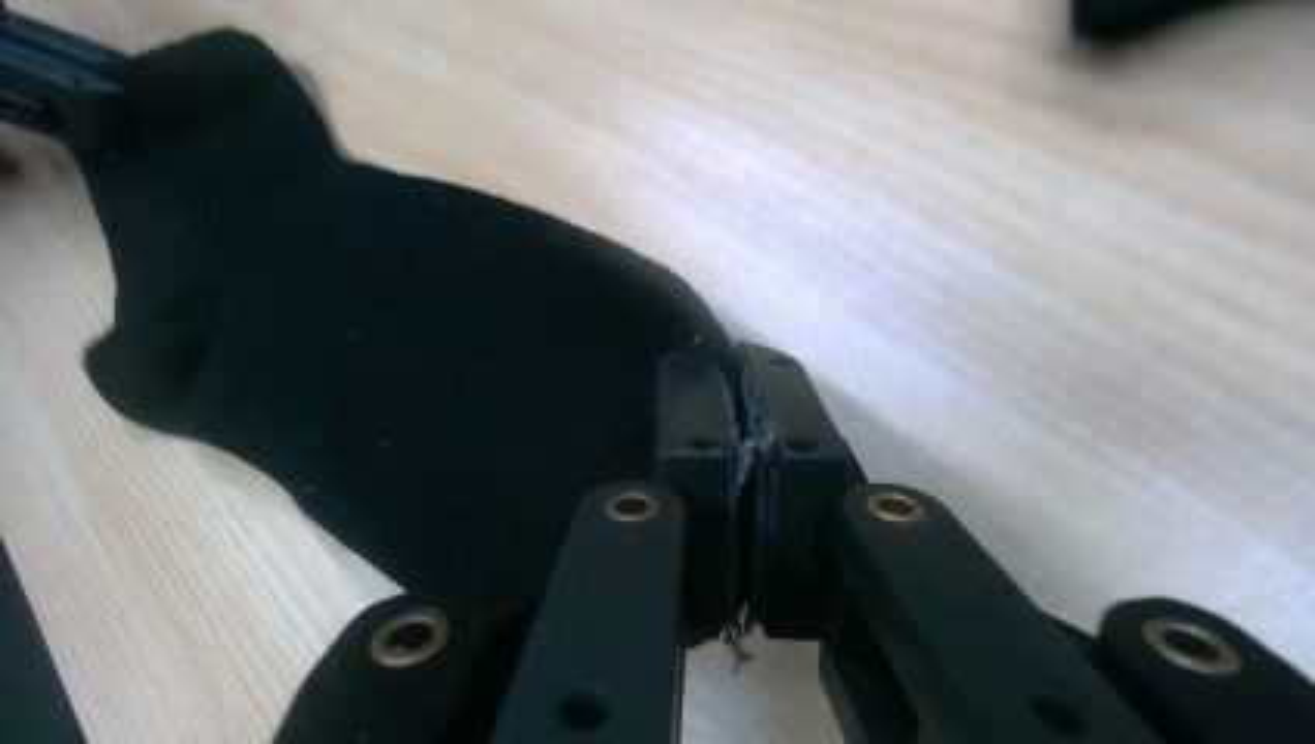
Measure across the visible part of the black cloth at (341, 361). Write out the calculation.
Actual span: about 8.5 cm
Edge pixels: (276, 478), (441, 183)
Span in the image = sqrt((441 - 276)^2 + (478 - 183)^2) = 338 px
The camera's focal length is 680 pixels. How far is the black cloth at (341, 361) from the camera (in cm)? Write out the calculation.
Distance = focal length * actual span / span in the image = 680 * 8.5 / 338 = 17.1 cm
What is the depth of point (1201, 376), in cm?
11.8
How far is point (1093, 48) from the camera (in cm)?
15.2
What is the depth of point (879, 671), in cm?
6.6
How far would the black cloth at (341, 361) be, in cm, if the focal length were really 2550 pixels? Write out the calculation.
Distance = focal length * actual span / span in the image = 2550 * 8.5 / 338 = 64.1 cm
